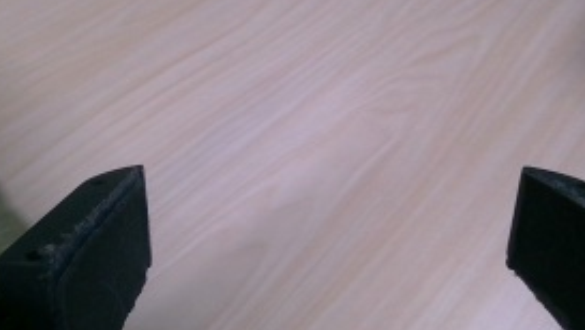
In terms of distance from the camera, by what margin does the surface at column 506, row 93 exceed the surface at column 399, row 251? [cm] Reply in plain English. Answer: 7.0 cm behind.
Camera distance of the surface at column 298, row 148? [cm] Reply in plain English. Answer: Looks like 29.6 cm.
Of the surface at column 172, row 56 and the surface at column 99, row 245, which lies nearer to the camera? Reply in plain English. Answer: The surface at column 99, row 245, I think.
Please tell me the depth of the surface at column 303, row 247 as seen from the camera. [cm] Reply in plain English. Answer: I'd estimate 26.7 cm.
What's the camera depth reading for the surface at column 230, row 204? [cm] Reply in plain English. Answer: Approximately 27.3 cm.
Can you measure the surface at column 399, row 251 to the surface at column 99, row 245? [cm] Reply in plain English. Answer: About 22.1 cm apart.
